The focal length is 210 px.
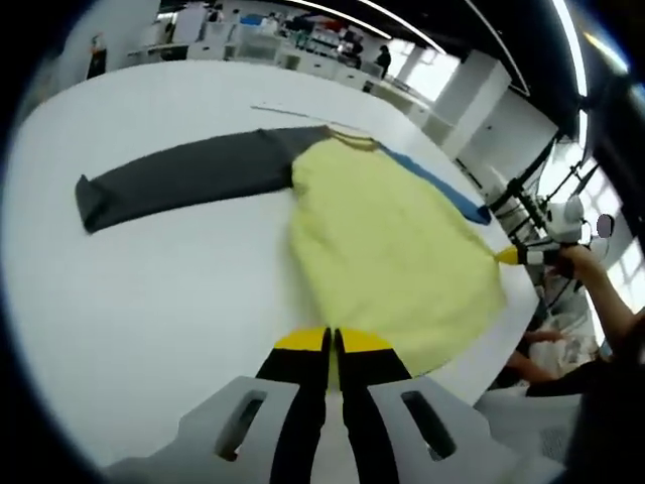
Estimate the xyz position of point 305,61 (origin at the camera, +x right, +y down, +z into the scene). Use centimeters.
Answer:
(-26.7, -182.9, 165.1)

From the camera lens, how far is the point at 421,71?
3.845m

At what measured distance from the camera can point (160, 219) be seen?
6.02 inches

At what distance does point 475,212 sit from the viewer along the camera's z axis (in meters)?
0.480

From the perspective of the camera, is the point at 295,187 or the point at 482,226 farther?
the point at 482,226

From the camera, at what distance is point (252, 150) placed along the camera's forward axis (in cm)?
26.1

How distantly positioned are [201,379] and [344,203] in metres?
0.229

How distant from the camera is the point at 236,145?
25.7cm

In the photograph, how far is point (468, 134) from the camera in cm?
335.3

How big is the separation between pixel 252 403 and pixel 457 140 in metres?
4.696

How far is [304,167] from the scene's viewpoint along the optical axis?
0.265 metres

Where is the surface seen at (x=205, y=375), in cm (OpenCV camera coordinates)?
(-8.4, 9.2, 10.2)

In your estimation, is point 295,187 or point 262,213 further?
point 295,187

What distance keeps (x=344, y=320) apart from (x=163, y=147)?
0.305 metres

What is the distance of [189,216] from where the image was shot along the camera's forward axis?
0.555ft

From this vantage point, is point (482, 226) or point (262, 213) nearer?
point (262, 213)

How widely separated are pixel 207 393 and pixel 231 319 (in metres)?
0.061

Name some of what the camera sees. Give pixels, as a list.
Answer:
- white desk (151, 303)
